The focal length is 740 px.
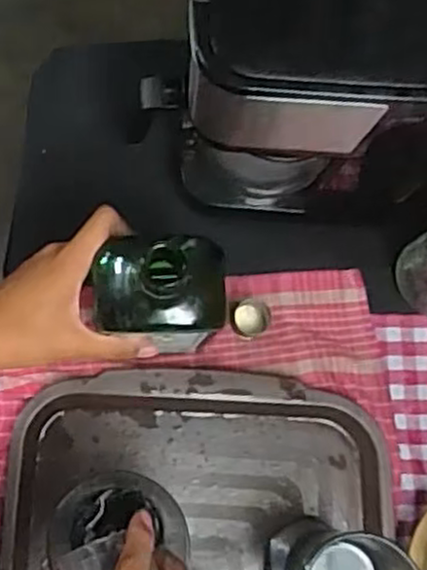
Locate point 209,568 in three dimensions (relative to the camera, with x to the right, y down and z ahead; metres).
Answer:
(-0.005, 0.224, 0.604)

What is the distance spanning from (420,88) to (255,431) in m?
0.321

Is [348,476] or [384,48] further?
[348,476]

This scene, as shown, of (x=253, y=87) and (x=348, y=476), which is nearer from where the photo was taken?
(x=253, y=87)

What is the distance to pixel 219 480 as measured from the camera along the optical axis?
2.045ft

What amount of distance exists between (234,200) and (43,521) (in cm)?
30.5

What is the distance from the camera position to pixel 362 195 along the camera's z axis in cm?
65.6

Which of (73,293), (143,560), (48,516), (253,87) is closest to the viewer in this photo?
(143,560)

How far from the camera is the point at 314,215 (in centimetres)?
66.1

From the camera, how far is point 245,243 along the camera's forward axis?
67.9 cm

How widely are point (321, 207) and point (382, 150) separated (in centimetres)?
7.0

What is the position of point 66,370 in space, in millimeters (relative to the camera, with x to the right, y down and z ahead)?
(-124, 72, 615)

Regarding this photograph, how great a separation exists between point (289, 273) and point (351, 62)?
0.888 ft

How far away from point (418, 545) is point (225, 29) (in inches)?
16.28

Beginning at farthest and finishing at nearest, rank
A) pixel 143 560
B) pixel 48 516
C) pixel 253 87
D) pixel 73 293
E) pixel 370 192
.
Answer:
pixel 370 192, pixel 48 516, pixel 73 293, pixel 253 87, pixel 143 560

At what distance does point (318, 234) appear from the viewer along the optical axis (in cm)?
66.9

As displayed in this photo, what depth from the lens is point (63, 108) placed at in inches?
26.94

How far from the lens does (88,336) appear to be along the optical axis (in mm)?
478

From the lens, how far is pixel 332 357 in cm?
64.8

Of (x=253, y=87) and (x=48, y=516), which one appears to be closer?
(x=253, y=87)

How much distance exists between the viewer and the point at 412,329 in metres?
0.671

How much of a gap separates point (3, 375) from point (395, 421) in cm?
33.4

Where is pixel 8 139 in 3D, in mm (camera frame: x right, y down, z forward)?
(-401, -284, 1391)
